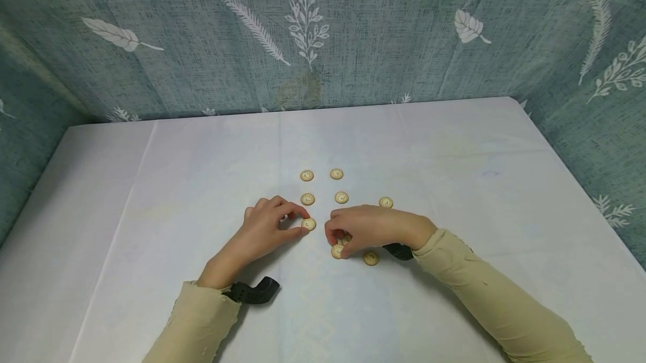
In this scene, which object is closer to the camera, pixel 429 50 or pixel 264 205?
pixel 264 205

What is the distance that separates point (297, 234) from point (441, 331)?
0.827 ft

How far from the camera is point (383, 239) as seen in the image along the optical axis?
1.092 ft

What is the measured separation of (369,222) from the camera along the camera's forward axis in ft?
1.105

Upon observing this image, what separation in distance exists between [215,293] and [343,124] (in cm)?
41.9

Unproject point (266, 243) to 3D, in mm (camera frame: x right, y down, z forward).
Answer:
(-79, 98, 366)

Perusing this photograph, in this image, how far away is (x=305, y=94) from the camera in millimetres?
565

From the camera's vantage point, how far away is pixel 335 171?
0.489m

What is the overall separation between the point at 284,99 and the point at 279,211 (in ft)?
1.017

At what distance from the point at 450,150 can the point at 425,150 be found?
0.053 metres

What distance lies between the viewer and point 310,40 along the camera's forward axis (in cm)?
48.0

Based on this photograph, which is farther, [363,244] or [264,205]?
[264,205]

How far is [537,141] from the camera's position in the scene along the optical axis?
1.713 feet

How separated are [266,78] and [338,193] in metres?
0.300

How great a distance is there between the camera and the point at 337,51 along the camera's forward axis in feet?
1.649

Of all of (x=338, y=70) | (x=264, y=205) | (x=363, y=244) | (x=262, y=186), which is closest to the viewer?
(x=363, y=244)

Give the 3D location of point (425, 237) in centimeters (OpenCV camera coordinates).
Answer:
(12.4, 7.5, 30.6)

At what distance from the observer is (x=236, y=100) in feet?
1.880

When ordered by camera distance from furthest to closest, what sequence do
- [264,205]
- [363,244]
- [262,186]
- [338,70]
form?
1. [338,70]
2. [262,186]
3. [264,205]
4. [363,244]

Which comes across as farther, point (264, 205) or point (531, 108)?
point (531, 108)

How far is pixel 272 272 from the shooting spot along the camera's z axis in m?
0.394

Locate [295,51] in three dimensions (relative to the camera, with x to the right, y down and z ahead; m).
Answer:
(-0.051, -0.269, 0.490)

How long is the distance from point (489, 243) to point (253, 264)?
378 millimetres
